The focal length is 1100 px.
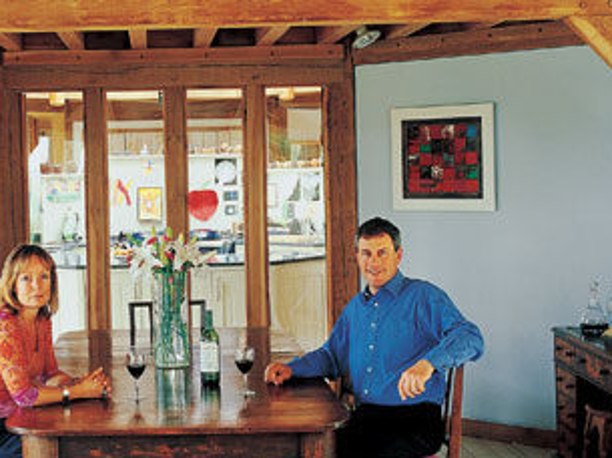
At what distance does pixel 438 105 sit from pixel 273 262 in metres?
1.54

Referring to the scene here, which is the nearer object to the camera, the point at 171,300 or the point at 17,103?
the point at 171,300

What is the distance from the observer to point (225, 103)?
292 inches

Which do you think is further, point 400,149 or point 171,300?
point 400,149

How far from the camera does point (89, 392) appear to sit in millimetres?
4206

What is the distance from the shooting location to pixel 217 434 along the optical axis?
389cm

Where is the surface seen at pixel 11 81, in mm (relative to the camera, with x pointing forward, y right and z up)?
(7174, -1971, 983)

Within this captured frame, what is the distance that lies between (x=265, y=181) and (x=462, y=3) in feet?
9.10

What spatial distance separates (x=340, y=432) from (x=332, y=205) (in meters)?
2.97

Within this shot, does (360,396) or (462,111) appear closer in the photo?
(360,396)

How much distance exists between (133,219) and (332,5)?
116 inches

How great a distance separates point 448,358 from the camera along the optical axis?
4.34 metres

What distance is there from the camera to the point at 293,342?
5462 mm

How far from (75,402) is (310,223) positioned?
3.48 meters

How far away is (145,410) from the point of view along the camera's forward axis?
4.06 meters

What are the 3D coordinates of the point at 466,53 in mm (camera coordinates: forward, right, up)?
(6901, 990, 1091)

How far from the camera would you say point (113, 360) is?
16.6 feet

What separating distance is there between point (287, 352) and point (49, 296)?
51.2 inches

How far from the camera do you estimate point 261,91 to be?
291 inches

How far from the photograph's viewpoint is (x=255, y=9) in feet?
15.9

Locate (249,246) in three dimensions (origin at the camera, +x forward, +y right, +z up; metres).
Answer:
(7.44, -0.38, -0.11)
